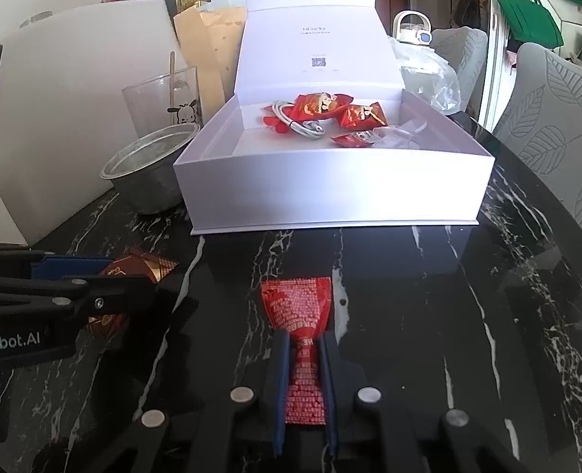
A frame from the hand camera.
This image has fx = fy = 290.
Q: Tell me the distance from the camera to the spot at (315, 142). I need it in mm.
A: Approx. 314 mm.
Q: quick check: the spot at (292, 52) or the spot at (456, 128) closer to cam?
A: The spot at (456, 128).
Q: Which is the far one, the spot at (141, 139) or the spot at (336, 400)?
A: The spot at (141, 139).
